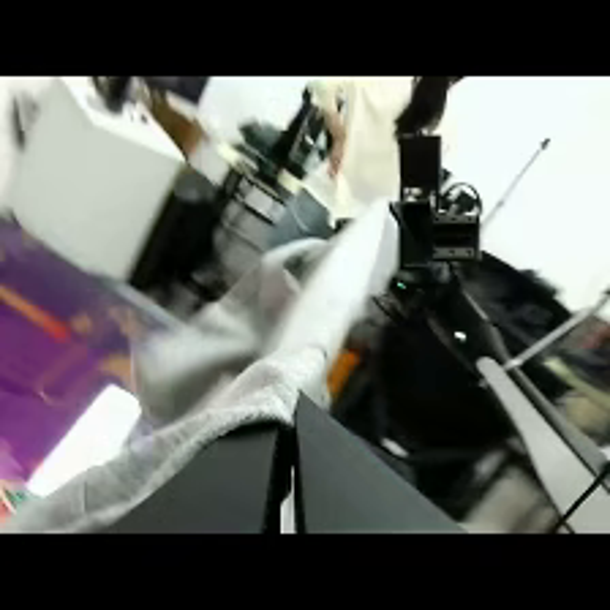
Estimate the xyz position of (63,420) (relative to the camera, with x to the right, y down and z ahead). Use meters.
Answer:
(-0.312, 0.149, 0.925)

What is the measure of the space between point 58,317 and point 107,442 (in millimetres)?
284

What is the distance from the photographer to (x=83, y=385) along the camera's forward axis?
3.312 ft

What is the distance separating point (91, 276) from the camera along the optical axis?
129.1cm

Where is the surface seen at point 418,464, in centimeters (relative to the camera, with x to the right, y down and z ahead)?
(36.2, 40.4, 177.8)

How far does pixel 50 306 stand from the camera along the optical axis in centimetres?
112.8

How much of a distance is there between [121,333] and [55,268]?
192mm

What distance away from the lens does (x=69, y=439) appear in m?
0.901

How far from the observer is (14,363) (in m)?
0.961

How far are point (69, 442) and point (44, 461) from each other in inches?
2.19

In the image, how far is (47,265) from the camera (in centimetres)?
122.9

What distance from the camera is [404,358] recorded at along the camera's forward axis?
5.881 ft

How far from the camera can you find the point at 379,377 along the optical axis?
1.842 metres

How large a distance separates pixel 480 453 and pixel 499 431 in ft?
0.257

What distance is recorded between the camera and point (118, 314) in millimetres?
1232

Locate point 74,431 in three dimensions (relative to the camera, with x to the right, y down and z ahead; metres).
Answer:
(-0.294, 0.163, 0.918)
